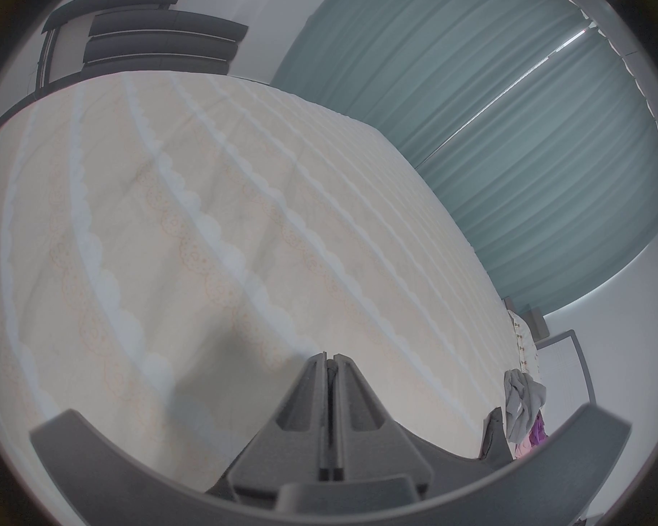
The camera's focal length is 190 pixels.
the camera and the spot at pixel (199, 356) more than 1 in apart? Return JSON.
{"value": true}

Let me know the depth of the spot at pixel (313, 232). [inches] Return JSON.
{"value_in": 7.3}

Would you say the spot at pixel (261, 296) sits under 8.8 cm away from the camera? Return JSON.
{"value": false}

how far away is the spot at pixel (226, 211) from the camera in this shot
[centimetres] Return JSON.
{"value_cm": 13.6}

